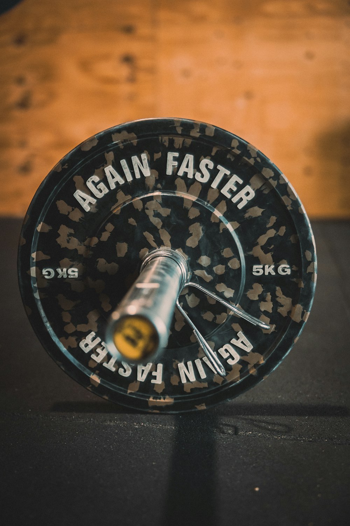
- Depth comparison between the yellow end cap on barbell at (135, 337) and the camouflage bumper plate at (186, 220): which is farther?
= camouflage bumper plate
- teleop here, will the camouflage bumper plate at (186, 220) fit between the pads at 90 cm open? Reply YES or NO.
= YES
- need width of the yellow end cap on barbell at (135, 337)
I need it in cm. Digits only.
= 5
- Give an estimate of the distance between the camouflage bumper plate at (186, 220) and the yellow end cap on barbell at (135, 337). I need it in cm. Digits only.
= 25
